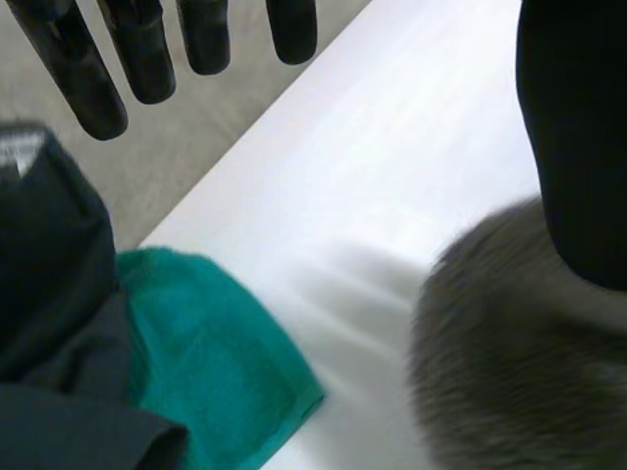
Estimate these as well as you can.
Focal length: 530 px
<question>Verify: the towel near (x=543, y=382) has smaller depth from the camera than the spot at (x=201, y=336). (Y/N)</question>
<answer>Y</answer>
<question>Find the distance between the spot at (x=286, y=335) and the camera. I need it in m.</question>
<answer>0.279m</answer>
<question>Tell me: the spot at (x=322, y=60) or the spot at (x=414, y=322), which is nearer the camera?</question>
<answer>the spot at (x=414, y=322)</answer>
<question>distance from the spot at (x=99, y=447) to the towel near (x=543, y=382) in m?</question>
<answer>0.170m</answer>
<question>what is distance between the spot at (x=516, y=394) and the spot at (x=336, y=411)
I need it in m.</question>
<answer>0.079m</answer>
<question>Compared with the spot at (x=99, y=447), is the spot at (x=516, y=394) closer to the camera? (Y/N)</question>
<answer>Y</answer>
<question>In this picture, how far from the camera is the spot at (x=336, y=411) in m?</question>
<answer>0.225m</answer>
